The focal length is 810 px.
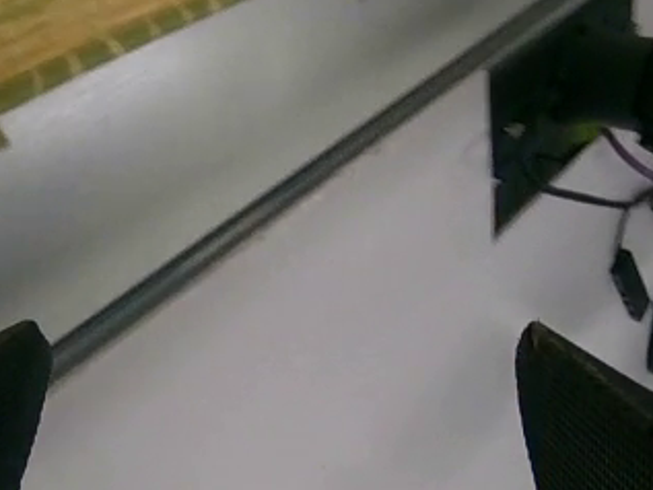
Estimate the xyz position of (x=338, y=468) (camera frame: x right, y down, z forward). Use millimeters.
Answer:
(7, 136, 495)

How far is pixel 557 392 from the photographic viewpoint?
12.2cm

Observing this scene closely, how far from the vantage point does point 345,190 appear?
1.376 feet

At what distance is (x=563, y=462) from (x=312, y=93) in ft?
0.963

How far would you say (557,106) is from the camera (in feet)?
1.812

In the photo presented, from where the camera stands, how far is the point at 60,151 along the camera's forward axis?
296mm

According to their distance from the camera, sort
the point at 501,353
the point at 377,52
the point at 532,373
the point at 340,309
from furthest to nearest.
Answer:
the point at 501,353, the point at 340,309, the point at 377,52, the point at 532,373

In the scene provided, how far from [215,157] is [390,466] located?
282mm

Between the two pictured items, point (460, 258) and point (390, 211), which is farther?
point (460, 258)

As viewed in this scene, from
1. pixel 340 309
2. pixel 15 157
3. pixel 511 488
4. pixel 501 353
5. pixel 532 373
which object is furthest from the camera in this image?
pixel 511 488

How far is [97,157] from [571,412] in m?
0.236

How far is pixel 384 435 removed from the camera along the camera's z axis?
1.722 ft

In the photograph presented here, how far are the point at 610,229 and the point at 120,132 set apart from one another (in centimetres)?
53.0

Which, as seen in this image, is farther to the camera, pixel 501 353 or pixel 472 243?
pixel 501 353

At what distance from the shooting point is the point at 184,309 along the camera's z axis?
357 mm

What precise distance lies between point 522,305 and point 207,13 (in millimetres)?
392

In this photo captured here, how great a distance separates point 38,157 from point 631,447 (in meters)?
0.246

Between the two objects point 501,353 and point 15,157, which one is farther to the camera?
point 501,353

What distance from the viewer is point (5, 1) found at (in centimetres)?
25.4

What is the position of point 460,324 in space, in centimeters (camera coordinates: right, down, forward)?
(9.2, 5.4, 55.9)

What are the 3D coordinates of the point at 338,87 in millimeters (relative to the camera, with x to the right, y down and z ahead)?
(6, -78, 403)

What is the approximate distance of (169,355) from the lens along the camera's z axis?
0.359 m

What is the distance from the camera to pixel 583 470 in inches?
4.31
